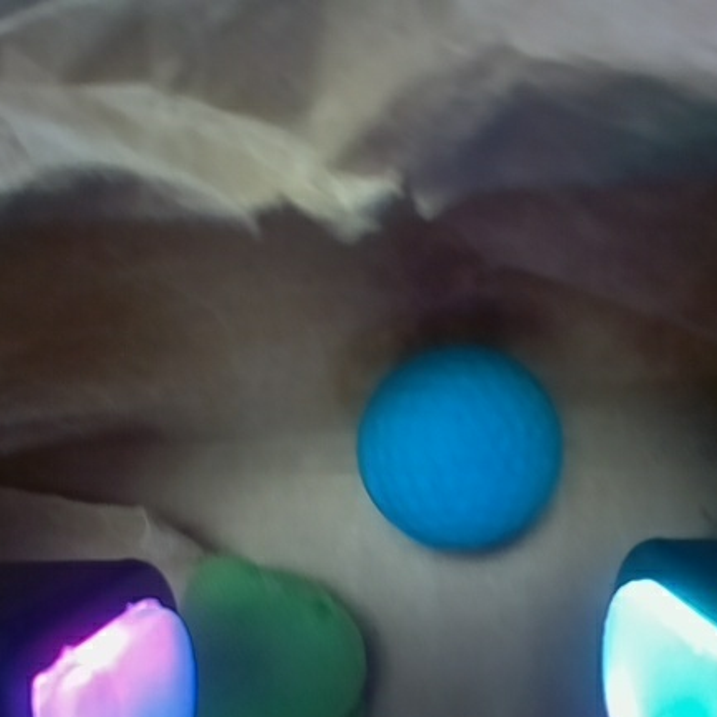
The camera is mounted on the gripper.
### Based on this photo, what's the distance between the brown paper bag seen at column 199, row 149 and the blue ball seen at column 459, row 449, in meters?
0.065 meters

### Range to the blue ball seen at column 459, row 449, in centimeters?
9.7 centimeters

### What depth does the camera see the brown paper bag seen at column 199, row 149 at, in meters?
0.050 meters

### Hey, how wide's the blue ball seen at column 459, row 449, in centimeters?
3.9 centimeters

